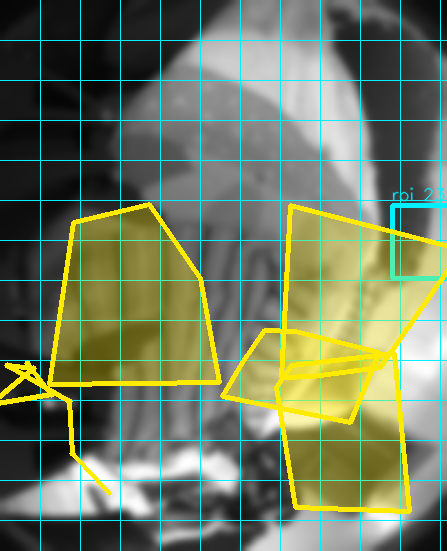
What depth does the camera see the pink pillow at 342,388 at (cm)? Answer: The camera is 52.2cm from the pink pillow at 342,388.
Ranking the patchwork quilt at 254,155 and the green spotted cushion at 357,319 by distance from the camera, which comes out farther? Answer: The green spotted cushion is the farther one.
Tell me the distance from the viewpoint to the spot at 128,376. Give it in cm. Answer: That's 20.1cm.
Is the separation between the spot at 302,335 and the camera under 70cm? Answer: Yes.
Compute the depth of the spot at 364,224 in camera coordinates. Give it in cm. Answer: Approximately 44.7cm.
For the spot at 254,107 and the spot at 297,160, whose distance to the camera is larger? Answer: The spot at 297,160 is further.
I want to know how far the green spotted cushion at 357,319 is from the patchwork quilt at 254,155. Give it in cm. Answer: Close to 64.4cm.
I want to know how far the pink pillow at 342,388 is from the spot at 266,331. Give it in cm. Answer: Straight line: 50.0cm.
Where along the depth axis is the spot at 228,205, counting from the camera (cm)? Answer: Looks like 20.8cm.
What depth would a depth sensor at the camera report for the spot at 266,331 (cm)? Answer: About 29.7cm.
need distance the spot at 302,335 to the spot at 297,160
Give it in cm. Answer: Approximately 35.4cm.
